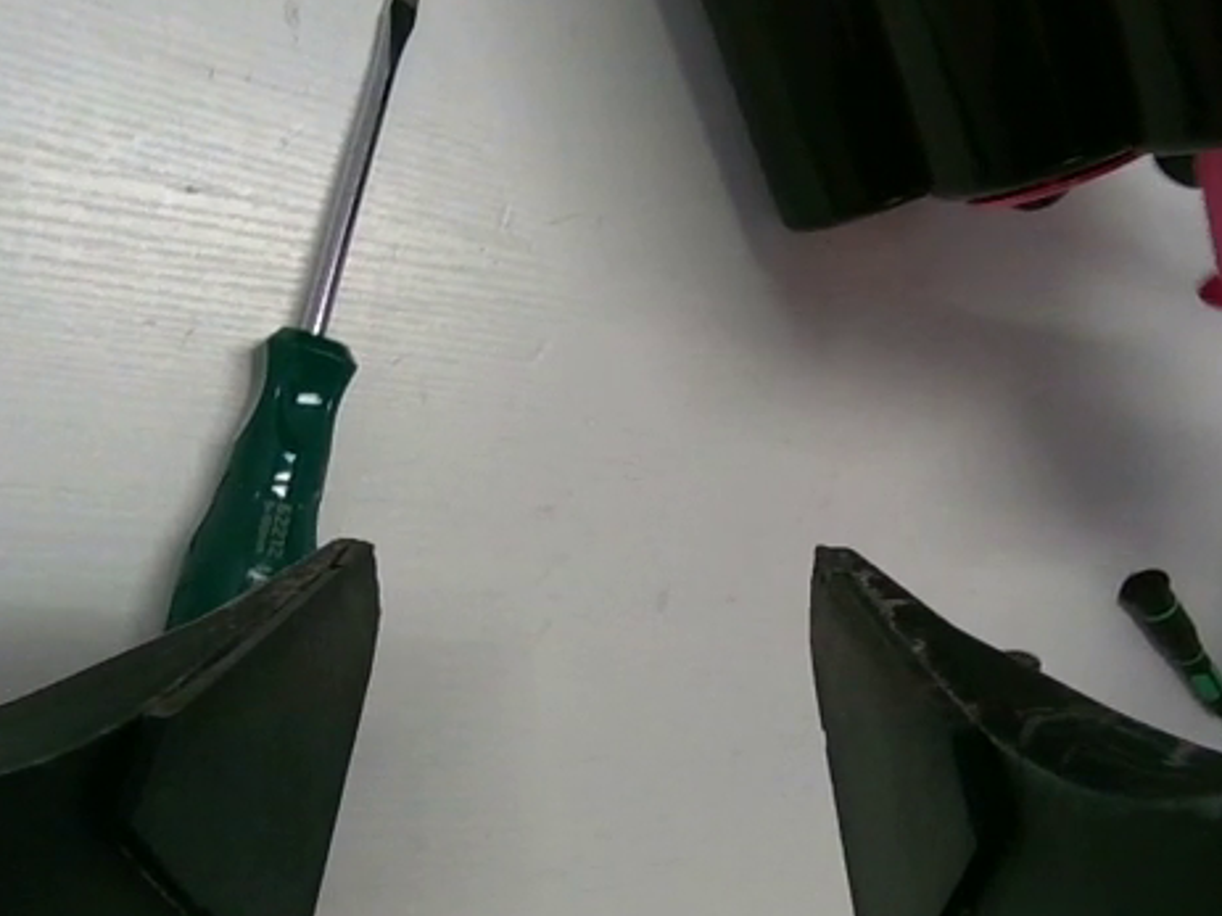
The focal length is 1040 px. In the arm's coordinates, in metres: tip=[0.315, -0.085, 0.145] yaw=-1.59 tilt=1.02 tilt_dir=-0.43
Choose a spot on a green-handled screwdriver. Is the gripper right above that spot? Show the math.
Green-handled screwdriver: pixel (257, 529)
Where the gripper would land: (321, 517)
Error right in the picture ≈ -0.021 m
Error up in the picture ≈ 0.000 m
Picture right, in the arm's axes = (cos(yaw), sin(yaw)) = (cos(-1.59), sin(-1.59)) = (-0.019, -1.000)
Picture up, in the arm's axes = (-sin(yaw), cos(yaw)) = (1.000, -0.019)
Move = error right × picture right + error up × picture up = -0.021 × (-0.019, -1.000) + 0.000 × (1.000, -0.019) = (0.000, 0.021) m
Target = tip + move = (0.315, -0.085) + (0.000, 0.021) = (0.315, -0.064) m
Length of the move = √(0.000² + 0.021²) = 0.021 m
Lined up (within 0.02 m)? 0.021 ≥ 0.02, so no
